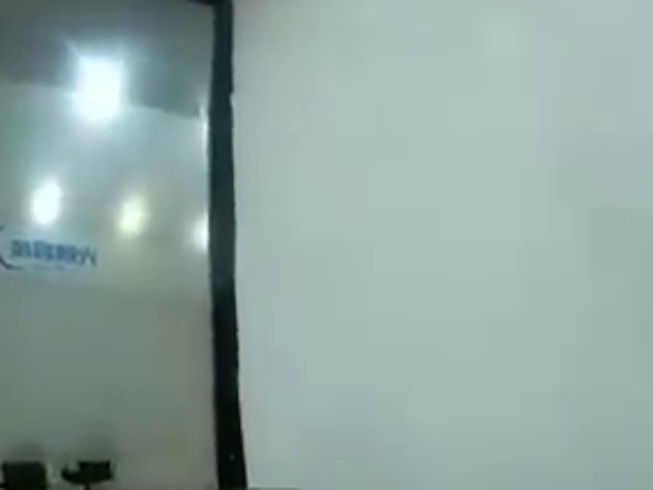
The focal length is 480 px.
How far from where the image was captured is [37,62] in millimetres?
1043

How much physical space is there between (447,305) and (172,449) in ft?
2.276

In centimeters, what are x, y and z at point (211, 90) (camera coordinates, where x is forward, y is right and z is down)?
(138.6, -33.2, -47.8)

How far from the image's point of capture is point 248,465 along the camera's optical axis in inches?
39.61

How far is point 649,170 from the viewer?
0.511 m

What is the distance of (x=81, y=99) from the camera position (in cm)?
109.6

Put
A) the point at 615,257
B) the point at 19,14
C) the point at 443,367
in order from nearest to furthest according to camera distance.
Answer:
the point at 615,257 < the point at 443,367 < the point at 19,14

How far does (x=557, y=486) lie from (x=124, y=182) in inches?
42.82

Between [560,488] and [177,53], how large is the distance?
1436 mm

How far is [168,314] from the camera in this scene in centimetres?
107.1

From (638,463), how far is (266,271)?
32.91 inches

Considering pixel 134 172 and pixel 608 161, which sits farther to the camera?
pixel 134 172

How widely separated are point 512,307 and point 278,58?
0.910 meters

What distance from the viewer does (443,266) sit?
733 mm

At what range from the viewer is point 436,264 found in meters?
0.744

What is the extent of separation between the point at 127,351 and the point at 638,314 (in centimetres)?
96.0

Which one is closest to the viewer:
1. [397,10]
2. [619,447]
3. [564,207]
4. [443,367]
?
[619,447]

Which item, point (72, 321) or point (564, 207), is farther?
point (72, 321)

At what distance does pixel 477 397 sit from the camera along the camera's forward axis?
0.639 m

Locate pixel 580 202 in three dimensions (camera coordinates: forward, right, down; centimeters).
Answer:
(58.1, 33.5, -7.1)

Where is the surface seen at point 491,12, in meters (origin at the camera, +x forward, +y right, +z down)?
(0.738, 0.282, -0.414)

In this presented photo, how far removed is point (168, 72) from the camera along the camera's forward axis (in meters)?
1.306
